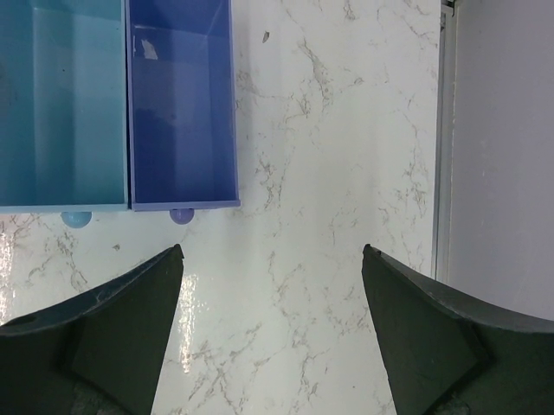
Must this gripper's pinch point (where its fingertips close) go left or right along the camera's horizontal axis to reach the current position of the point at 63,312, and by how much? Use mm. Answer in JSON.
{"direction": "left", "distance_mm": 48}

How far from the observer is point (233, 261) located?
321 mm

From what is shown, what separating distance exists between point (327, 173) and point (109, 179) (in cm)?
20.8

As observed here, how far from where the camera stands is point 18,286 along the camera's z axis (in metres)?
0.26

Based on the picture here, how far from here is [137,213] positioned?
0.963ft

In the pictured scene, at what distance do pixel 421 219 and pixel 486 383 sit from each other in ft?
1.18

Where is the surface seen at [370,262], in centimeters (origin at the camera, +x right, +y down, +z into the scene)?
(3.8, 2.2, 13.4)

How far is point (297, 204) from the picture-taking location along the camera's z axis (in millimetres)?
344

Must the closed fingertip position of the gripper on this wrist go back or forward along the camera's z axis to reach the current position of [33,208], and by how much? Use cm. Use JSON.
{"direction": "forward", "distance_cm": 5.4}

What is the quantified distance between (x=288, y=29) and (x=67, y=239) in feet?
0.95

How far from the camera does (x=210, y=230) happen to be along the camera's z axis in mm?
314

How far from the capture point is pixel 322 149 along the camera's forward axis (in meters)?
0.35

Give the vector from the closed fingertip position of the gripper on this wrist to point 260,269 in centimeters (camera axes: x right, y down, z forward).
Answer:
(-1.3, 3.9, 18.0)

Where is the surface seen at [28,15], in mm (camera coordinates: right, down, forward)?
(-190, -148, 258)

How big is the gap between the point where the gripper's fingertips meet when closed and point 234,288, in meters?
0.18

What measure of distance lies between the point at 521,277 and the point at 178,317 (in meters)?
0.37

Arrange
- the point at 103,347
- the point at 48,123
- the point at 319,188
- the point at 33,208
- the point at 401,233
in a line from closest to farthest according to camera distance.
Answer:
the point at 103,347, the point at 33,208, the point at 48,123, the point at 319,188, the point at 401,233

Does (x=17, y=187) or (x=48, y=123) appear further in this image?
(x=48, y=123)

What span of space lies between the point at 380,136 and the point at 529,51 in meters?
0.20

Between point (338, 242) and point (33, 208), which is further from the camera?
point (338, 242)

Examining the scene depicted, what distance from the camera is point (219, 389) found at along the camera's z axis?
12.33 inches

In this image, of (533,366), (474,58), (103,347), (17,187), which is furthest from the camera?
(474,58)

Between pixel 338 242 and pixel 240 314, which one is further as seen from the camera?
pixel 338 242

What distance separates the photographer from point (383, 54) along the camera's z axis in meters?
0.39

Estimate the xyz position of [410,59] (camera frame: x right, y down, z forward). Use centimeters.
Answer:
(16.0, -17.7, 39.8)

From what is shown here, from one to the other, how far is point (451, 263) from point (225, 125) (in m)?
0.37

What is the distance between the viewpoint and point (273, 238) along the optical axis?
33.5 centimetres
